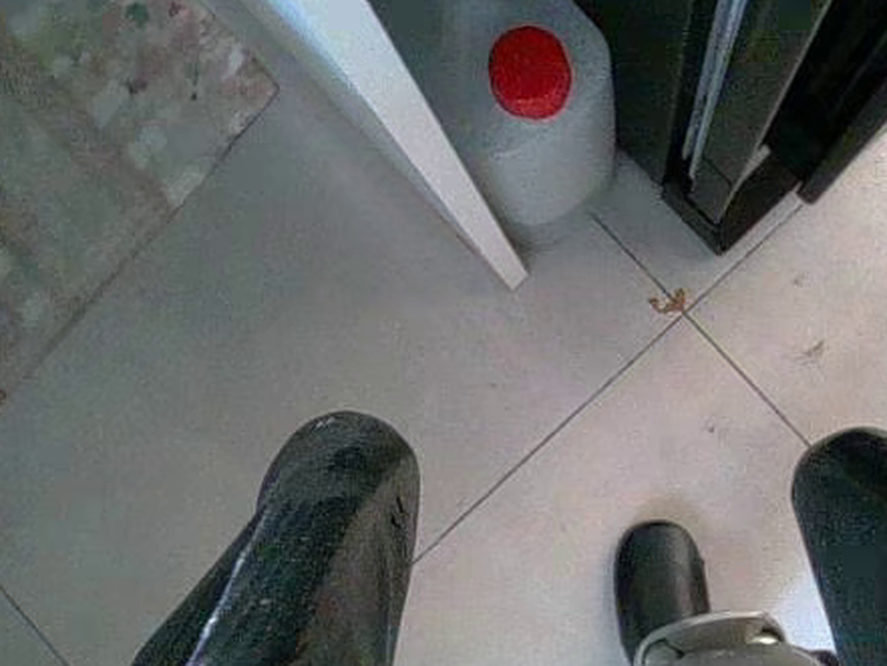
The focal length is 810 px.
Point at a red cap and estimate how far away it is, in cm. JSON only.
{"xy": [527, 55], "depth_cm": 43.9}
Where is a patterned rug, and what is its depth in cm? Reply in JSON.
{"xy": [81, 93], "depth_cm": 70.7}
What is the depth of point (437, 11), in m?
0.449
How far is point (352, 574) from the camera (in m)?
0.072
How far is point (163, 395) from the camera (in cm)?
69.8
